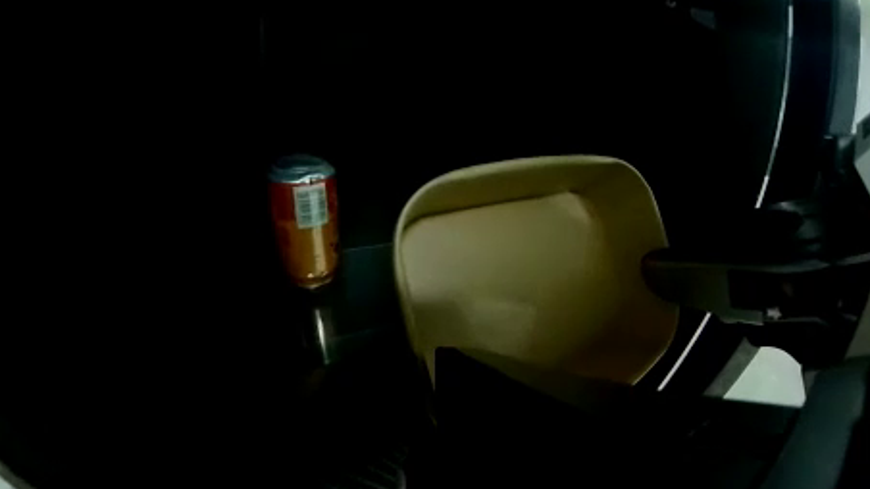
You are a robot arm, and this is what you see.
I'm curious how wide the can is. Give it in cm. Leave out the unit. Answer: 5.2
